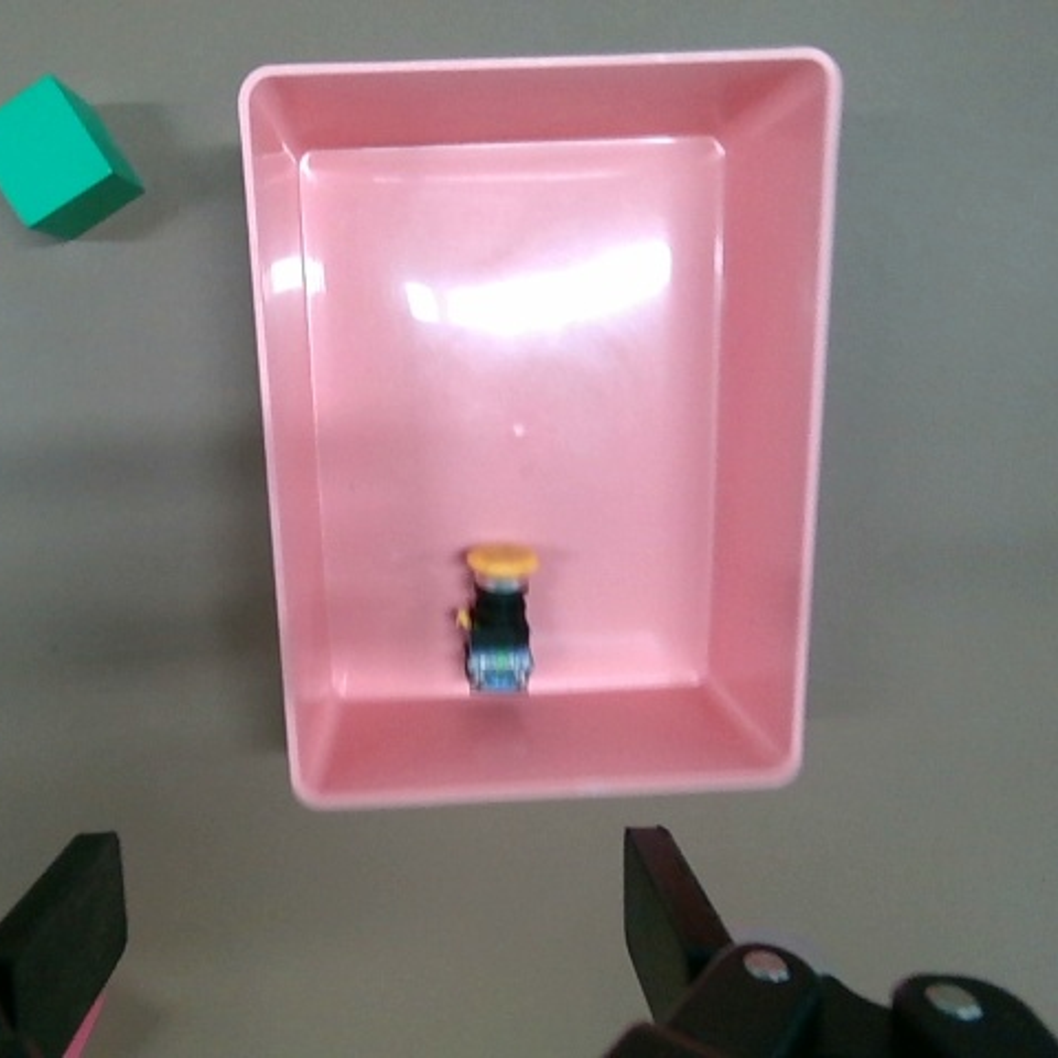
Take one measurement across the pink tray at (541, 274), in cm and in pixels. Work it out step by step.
True size ≈ 32.2 cm
Edge pixels: (538, 60), (563, 794)
Apparent size = sqrt((563 - 538)^2 + (794 - 60)^2) = 734 px
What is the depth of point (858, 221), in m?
0.442
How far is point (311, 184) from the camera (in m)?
0.433
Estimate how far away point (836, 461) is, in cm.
47.0
